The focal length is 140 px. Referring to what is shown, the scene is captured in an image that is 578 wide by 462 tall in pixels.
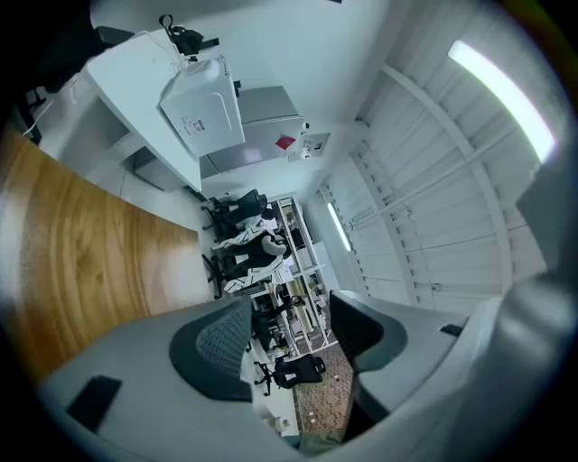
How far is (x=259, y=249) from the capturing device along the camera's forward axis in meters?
1.590

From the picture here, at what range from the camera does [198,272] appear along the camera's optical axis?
0.392 m

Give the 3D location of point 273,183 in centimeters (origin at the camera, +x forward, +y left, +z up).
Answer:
(259.7, 32.8, 88.8)

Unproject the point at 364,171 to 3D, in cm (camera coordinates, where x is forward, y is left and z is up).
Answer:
(210.6, -129.5, 99.1)

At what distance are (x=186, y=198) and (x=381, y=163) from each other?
2979 millimetres

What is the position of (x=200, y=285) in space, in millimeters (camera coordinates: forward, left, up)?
(377, 291, -185)

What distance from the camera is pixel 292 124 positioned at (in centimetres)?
97.1

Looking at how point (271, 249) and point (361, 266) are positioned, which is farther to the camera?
point (361, 266)

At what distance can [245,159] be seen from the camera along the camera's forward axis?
121.5 centimetres

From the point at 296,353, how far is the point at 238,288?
208.2 centimetres

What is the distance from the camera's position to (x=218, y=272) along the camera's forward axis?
1698mm

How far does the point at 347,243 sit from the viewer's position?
2.681m

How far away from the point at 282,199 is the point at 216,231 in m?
1.775

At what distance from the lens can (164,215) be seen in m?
1.151

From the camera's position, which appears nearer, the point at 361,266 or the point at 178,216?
the point at 178,216

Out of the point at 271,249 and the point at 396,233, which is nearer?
the point at 271,249

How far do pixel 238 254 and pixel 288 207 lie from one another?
6.888 ft

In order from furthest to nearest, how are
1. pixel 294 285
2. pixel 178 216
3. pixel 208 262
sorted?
pixel 294 285
pixel 208 262
pixel 178 216

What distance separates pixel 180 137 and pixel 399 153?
228.9cm

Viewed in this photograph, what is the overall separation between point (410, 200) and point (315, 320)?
125.87 inches

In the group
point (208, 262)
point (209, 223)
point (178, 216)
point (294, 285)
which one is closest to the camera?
point (178, 216)

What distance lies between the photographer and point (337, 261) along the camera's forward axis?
3.825m

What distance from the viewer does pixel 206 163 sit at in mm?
1064
